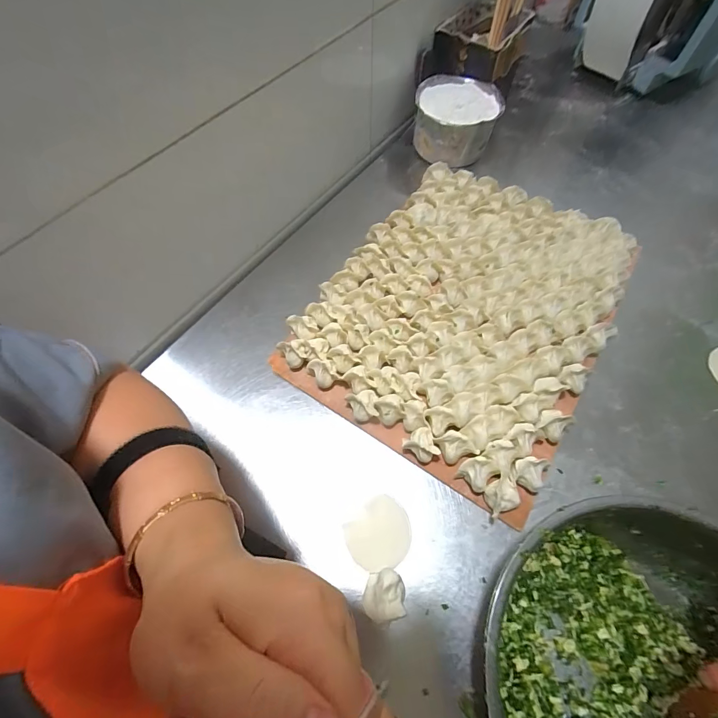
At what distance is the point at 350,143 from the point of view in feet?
2.254

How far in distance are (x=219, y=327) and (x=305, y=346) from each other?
147mm

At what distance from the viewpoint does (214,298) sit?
540mm

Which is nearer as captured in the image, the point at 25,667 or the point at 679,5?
the point at 25,667

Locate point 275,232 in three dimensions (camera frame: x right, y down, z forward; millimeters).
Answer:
(-134, -202, 586)

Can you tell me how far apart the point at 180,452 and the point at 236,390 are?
9.11 inches

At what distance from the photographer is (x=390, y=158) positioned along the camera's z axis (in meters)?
0.688

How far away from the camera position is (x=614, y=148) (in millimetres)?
701

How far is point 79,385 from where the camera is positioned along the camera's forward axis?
24.9 centimetres

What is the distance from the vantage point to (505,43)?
2.075 feet

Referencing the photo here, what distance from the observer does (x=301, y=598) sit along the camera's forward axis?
14.3 centimetres

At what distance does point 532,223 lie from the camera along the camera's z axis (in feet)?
1.801

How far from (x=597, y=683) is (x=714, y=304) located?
1.655 feet

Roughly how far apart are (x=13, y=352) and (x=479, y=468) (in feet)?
1.285

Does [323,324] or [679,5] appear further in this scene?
[679,5]

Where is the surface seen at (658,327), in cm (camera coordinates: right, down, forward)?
(41.1, -4.3, 50.1)

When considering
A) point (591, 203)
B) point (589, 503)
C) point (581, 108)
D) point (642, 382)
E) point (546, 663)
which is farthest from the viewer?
point (581, 108)

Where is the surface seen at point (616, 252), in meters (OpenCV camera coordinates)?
(0.367, -0.152, 0.522)

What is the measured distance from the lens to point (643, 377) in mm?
472

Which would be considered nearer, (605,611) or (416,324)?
(605,611)

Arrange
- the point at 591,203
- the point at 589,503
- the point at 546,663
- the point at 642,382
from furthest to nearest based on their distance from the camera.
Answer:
the point at 591,203, the point at 642,382, the point at 589,503, the point at 546,663

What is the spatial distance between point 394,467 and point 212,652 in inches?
11.95

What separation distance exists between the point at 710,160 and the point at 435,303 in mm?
631
